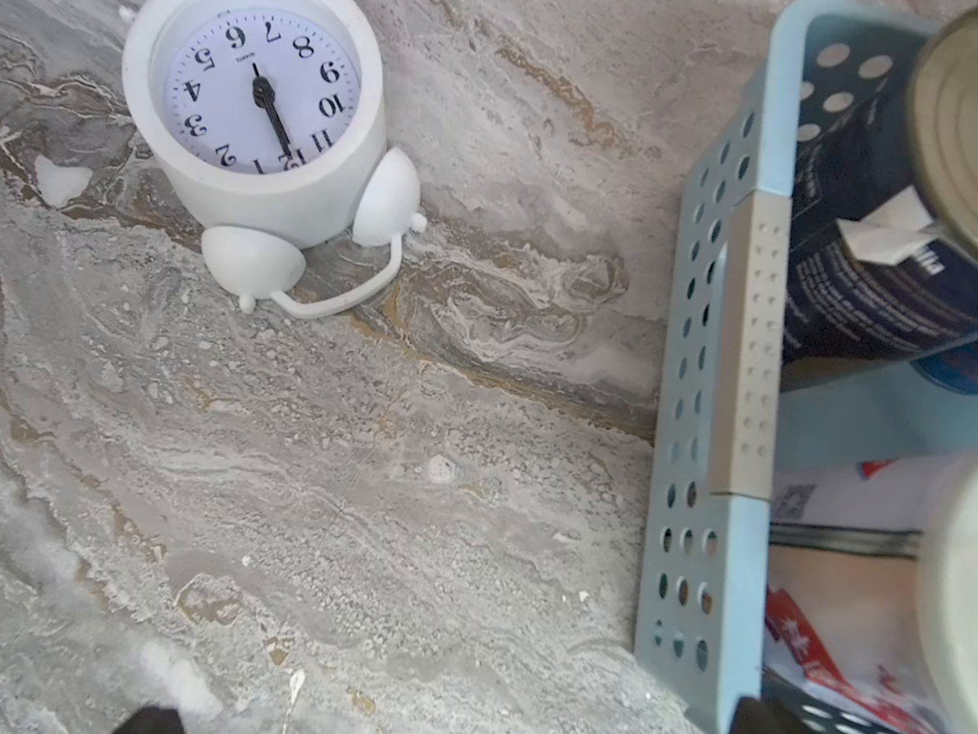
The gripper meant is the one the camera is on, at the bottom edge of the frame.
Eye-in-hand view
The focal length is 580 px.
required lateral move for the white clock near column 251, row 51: Left.
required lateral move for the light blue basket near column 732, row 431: Right.
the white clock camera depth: 21cm.
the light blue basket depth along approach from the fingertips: 7cm.
